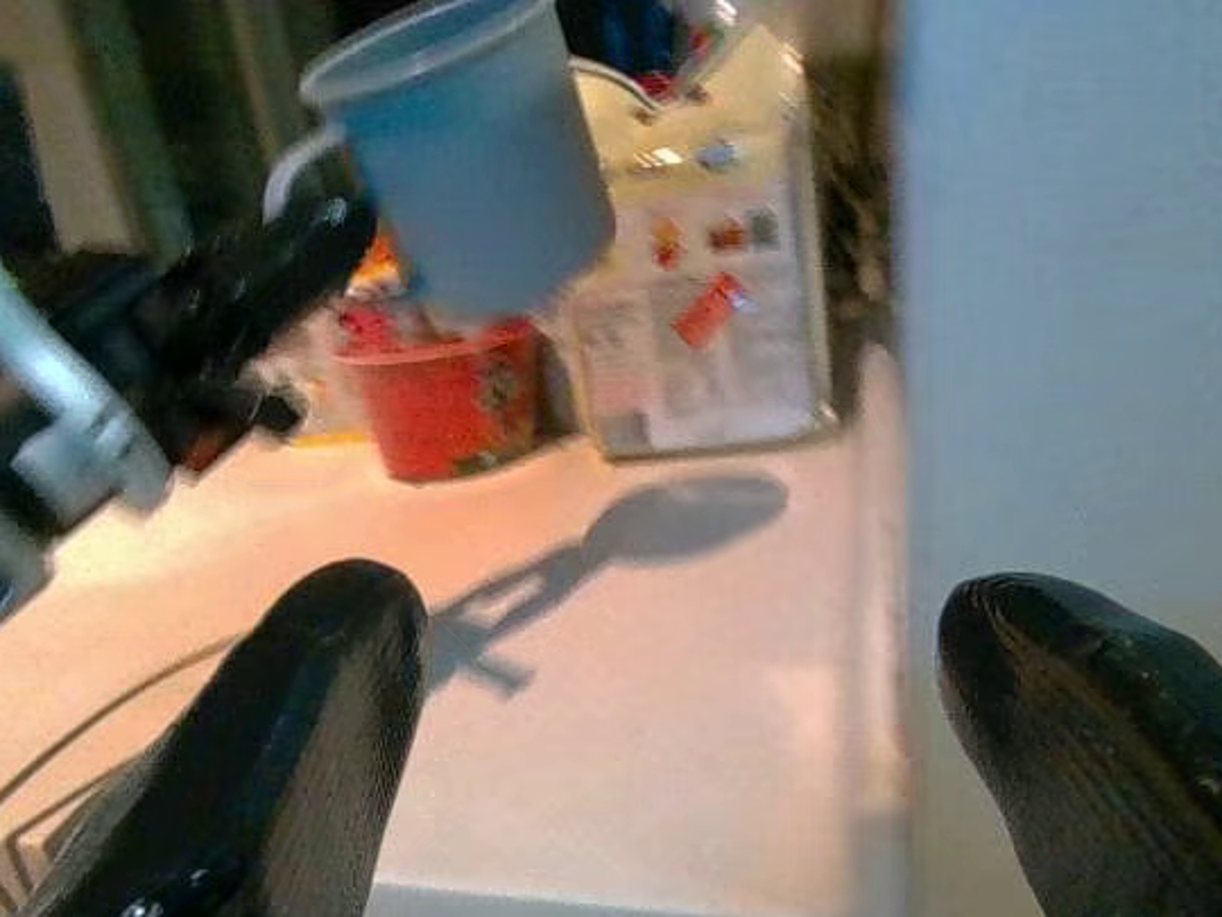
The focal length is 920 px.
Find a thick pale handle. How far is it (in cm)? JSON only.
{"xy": [322, 141], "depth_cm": 27.2}
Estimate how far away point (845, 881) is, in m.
0.209
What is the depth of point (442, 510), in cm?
49.8
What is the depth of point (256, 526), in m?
0.514
